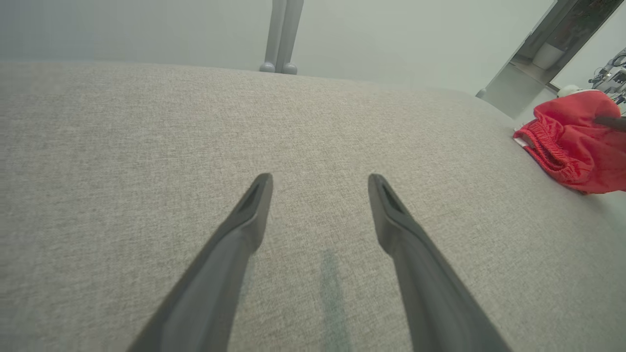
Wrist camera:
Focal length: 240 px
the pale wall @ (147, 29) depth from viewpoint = 42.2 cm.
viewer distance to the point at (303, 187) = 16.3 cm.
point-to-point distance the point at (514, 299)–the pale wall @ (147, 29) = 62.0 cm.
